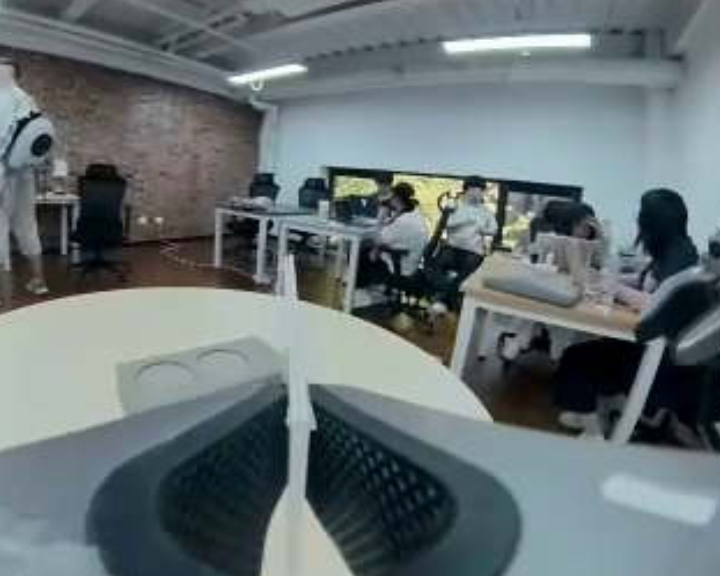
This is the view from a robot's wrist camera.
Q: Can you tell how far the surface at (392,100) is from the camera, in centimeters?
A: 393.7 centimeters.
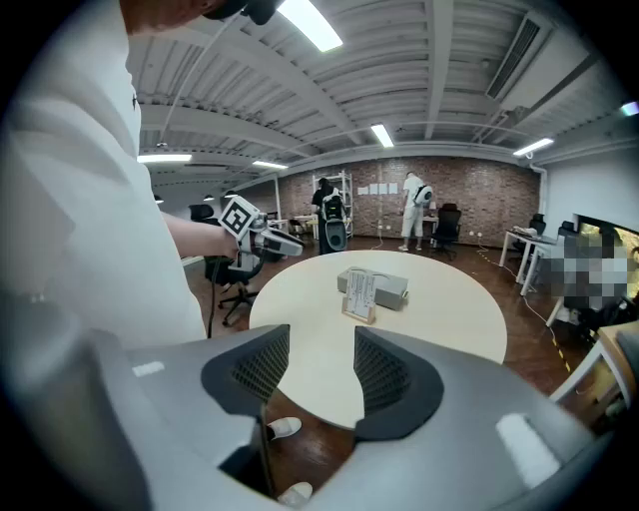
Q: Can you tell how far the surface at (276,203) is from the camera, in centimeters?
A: 527.4 centimeters.
